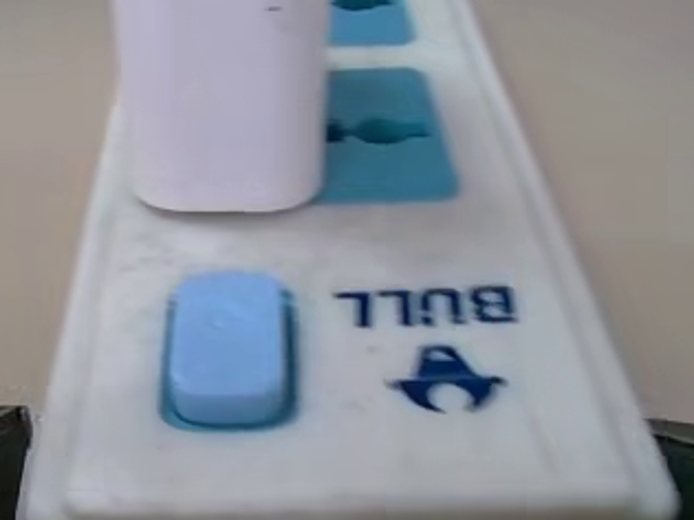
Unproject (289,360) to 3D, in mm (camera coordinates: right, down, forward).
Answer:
(-6, 10, 85)

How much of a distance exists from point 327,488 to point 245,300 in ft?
0.072

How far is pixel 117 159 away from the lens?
0.111 meters

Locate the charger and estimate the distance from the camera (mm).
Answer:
(212, 20), 91 mm

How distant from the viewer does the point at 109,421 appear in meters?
0.077

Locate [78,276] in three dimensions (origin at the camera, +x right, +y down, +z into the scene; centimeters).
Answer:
(-3.0, 0.2, 9.4)

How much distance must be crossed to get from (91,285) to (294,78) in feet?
0.105

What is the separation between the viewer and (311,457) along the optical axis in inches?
2.99

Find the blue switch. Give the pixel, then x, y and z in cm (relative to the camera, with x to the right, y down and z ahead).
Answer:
[225,353], at (-1.1, 0.9, 8.1)

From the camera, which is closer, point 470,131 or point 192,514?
point 192,514

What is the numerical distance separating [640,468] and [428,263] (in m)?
0.032

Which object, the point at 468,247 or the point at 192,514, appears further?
the point at 468,247

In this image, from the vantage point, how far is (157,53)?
94mm

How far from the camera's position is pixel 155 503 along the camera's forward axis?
0.071 m

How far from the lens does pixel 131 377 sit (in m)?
0.082

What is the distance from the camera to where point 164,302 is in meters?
0.090

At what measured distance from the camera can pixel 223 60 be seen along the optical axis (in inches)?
3.76

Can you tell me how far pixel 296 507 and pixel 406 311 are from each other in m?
0.027
